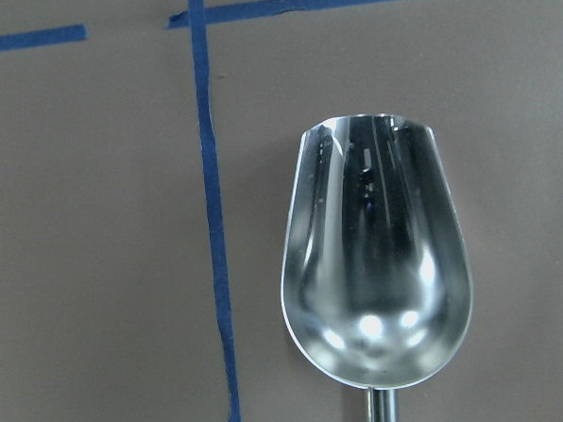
1. Tell me if the spot at (66, 285) is beyond 160 mm from the camera.
1) No 2) Yes
2
2. Could you work out the distance between the spot at (162, 64) and the spot at (66, 285)?
1) 157 mm 2) 377 mm 3) 244 mm
1
3. What's the camera depth reading for the spot at (448, 243)?
1) 398 mm 2) 243 mm
2
4. What distance separates the spot at (162, 64) from the camera?
1) 1017 mm 2) 526 mm 3) 141 mm 4) 272 mm
4
5. From the camera, how far is the spot at (408, 205)?
1) 41 mm 2) 239 mm 3) 73 mm 4) 132 mm
2
6. Are the camera and the spot at (514, 88) separated by more than 300 mm?
1) No 2) Yes
1
7. Depth of the spot at (311, 42) from the viewer?
1) 531 mm 2) 260 mm 3) 63 mm 4) 128 mm
2
8. Give me the range from the camera to the spot at (317, 178).
1) 57 mm 2) 119 mm 3) 250 mm
3
